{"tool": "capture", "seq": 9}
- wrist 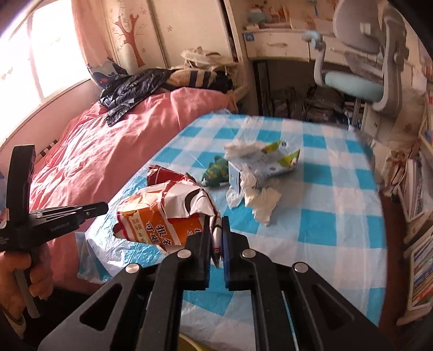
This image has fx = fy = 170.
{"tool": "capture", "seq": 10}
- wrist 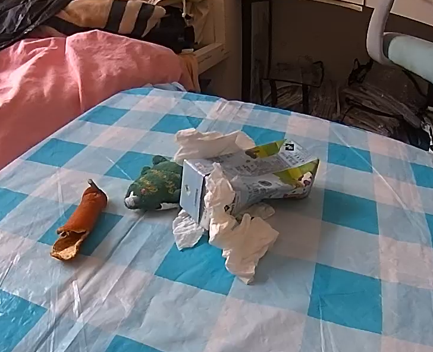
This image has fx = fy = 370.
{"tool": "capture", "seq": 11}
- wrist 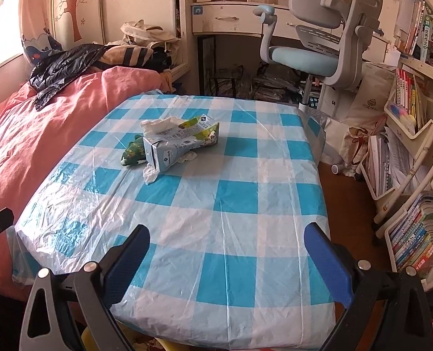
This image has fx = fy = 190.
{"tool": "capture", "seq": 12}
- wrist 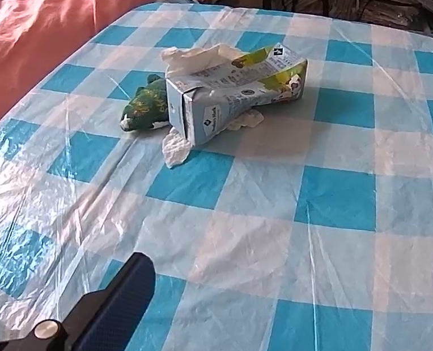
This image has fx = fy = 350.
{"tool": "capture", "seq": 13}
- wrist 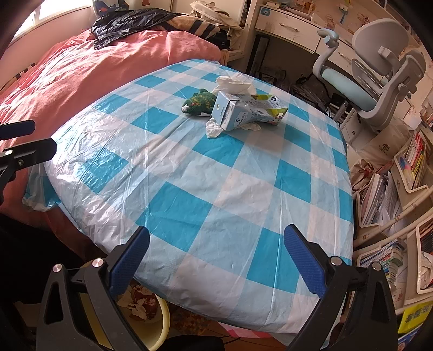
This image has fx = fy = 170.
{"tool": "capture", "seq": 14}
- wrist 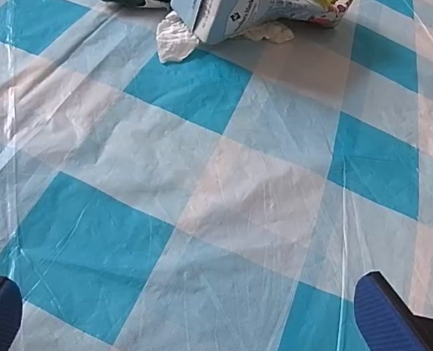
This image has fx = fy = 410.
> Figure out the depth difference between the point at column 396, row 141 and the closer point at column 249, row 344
8.4 cm
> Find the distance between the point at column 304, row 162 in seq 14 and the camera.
20.2 cm
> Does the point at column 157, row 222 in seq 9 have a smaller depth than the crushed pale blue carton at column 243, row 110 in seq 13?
yes
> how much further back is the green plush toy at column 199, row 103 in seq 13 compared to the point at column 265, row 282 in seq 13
10.9 cm
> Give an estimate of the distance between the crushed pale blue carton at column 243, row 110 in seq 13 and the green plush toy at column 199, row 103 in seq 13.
7.7 cm
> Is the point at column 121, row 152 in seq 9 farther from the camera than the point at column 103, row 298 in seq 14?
yes
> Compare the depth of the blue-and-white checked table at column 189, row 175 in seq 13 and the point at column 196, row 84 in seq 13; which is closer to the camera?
the blue-and-white checked table at column 189, row 175 in seq 13
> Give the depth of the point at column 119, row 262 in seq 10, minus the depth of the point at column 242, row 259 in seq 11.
7.3 cm
